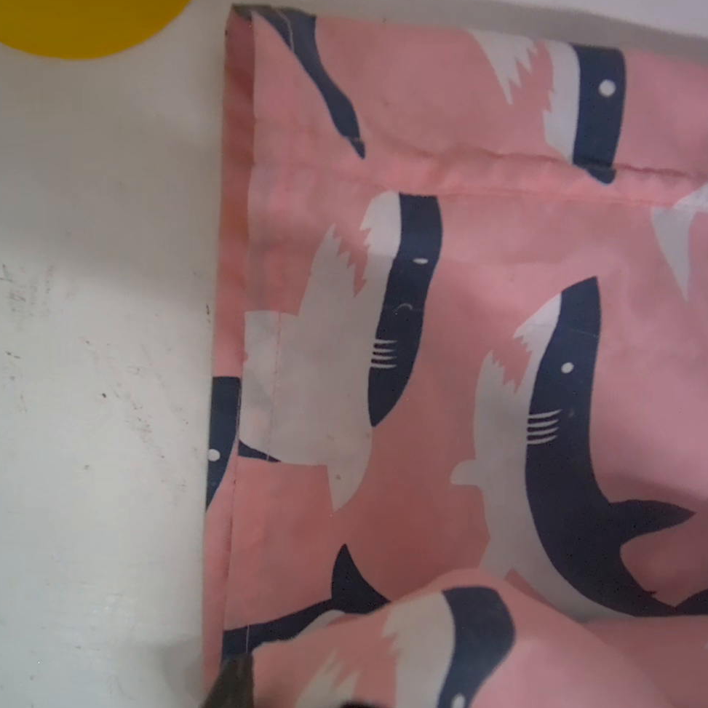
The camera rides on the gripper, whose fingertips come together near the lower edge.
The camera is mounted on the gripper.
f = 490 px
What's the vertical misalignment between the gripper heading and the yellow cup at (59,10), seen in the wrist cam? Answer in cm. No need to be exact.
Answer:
Go 11 cm up.
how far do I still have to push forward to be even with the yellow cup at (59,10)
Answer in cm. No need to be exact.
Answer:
9 cm ahead.
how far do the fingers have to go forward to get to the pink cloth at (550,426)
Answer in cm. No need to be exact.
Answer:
About 8 cm, forward only.
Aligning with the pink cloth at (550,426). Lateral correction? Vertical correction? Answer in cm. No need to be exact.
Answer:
9 cm right and 0 cm up.
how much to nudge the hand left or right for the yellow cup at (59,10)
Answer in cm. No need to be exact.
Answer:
6 cm left, roughly.
